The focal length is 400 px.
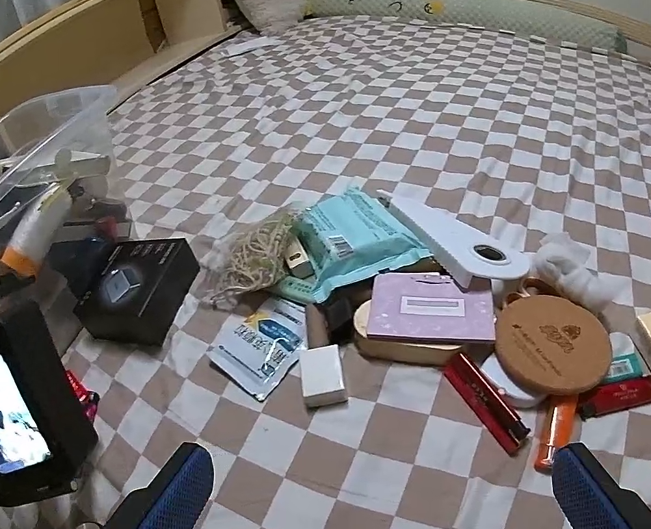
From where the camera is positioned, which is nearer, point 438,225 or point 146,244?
point 438,225

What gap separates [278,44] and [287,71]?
0.221m

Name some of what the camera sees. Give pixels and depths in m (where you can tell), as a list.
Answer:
- checked bedspread (512, 145): 0.477 m
- teal pouch (359, 239): 0.334 m
- pink box (434, 310): 0.290 m
- round cork lid (554, 346): 0.252 m
- black box (138, 291): 0.341 m
- clear plastic bin (24, 145)

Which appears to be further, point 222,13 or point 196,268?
point 222,13

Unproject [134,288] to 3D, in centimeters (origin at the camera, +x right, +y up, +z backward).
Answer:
(-17.8, -1.6, -34.3)

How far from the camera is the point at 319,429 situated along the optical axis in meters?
0.266

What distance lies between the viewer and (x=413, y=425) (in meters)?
0.256

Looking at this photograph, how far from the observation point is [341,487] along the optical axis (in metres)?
0.233

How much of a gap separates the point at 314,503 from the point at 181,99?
0.781 meters

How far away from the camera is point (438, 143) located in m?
0.500

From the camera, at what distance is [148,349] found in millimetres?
348

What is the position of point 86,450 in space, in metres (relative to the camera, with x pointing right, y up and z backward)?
(-0.125, -0.085, -0.160)

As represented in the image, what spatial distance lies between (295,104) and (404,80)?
19.8 centimetres

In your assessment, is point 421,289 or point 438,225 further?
point 438,225

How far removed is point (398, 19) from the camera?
37.59 inches

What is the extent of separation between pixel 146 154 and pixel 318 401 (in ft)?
1.805

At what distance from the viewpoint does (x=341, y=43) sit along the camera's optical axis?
0.865m

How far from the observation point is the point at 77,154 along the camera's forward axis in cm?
32.0
